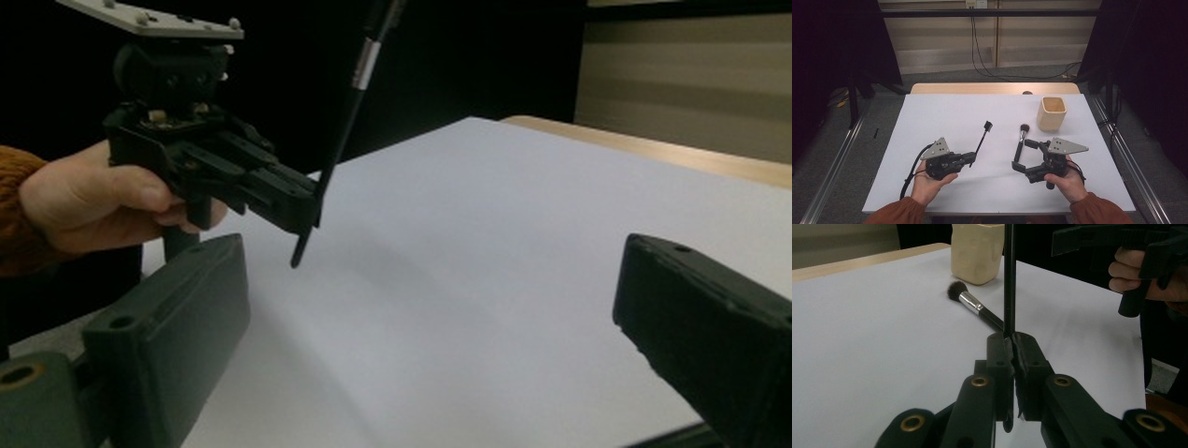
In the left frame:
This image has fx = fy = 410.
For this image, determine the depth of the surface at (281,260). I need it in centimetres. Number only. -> 36.8
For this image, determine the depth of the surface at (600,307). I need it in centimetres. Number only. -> 25.6
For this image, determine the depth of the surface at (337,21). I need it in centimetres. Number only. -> 101.2
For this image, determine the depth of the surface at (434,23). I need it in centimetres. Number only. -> 120.1
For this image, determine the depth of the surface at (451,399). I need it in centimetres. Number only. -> 21.7
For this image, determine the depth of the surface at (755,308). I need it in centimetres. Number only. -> 6.1
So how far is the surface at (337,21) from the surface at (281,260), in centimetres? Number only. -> 84.1
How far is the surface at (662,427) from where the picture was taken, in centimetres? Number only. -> 18.6
